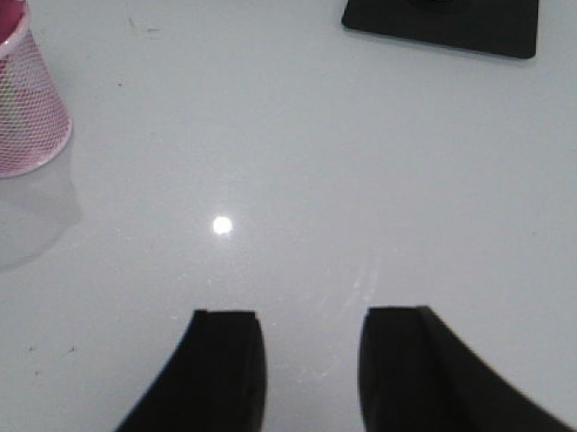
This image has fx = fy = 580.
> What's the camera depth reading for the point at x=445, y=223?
approx. 38.3cm
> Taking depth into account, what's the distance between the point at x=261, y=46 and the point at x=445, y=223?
approx. 21.9cm
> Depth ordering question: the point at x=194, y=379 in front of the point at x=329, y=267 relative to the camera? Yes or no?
yes
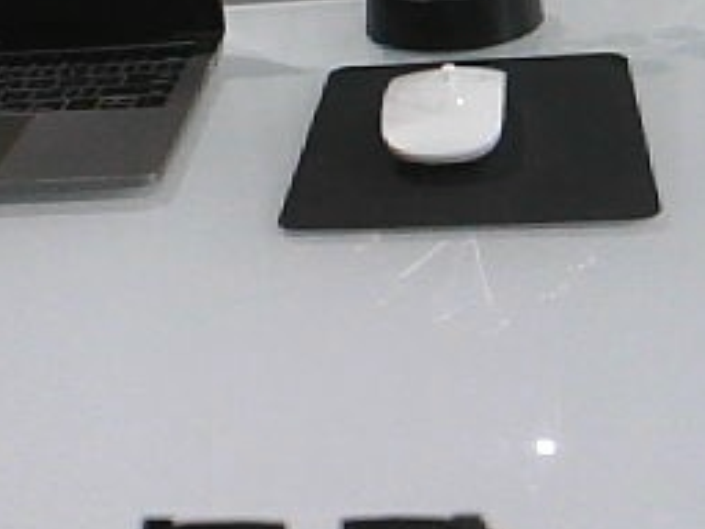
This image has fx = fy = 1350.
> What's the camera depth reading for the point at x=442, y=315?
approx. 51.4cm
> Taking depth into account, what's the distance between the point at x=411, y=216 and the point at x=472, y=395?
approx. 14.1cm
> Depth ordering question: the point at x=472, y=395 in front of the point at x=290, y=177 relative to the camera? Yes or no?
yes
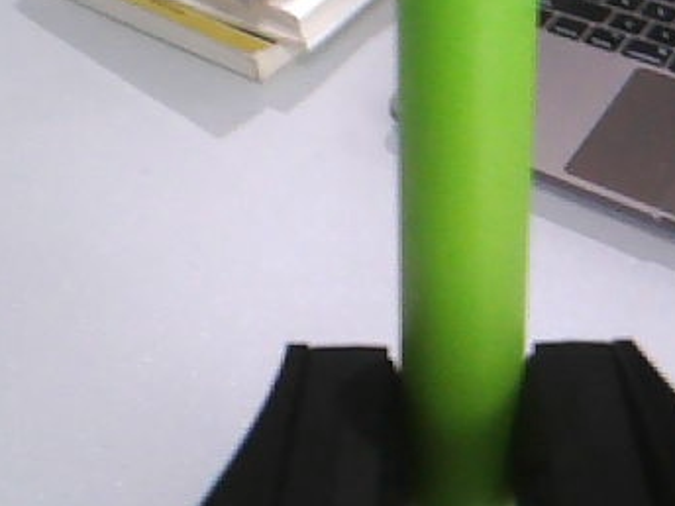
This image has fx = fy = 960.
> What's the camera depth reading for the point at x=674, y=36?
approx. 44.1cm
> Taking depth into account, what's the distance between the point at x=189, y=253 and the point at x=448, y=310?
approx. 27.9cm
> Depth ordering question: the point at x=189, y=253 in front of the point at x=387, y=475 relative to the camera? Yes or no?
no
